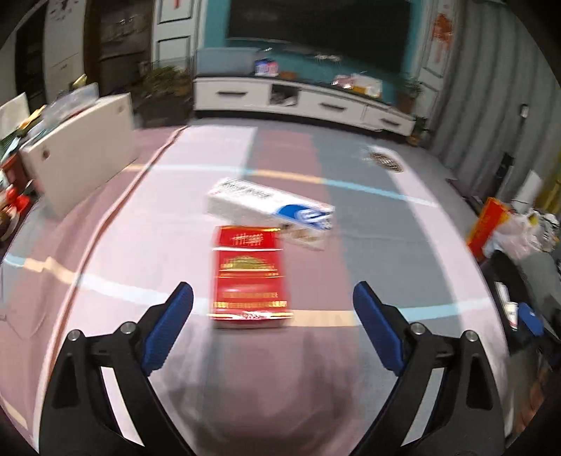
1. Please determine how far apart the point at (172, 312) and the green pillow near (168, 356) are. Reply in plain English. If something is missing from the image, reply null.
null
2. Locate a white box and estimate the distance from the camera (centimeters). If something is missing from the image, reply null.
(270, 210), 21.7 centimetres
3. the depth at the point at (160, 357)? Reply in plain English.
Seen from the camera, the point at (160, 357) lies at a depth of 6.5 centimetres.
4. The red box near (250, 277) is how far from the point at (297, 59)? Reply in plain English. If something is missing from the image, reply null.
The Euclidean distance from the point at (297, 59) to the red box near (250, 277) measures 200.4 centimetres.
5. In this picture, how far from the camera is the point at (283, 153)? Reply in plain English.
The camera is separated from the point at (283, 153) by 35.7 centimetres.
